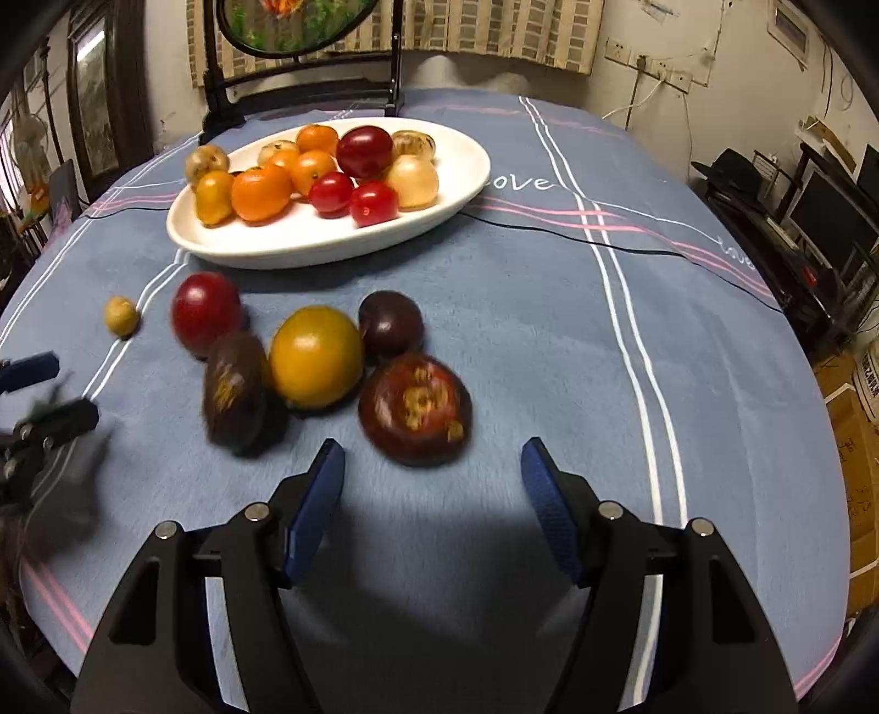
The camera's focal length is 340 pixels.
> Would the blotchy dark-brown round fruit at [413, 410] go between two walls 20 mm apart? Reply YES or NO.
NO
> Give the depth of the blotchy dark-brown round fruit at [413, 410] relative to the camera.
around 114 mm
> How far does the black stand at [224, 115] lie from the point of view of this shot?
around 408 mm
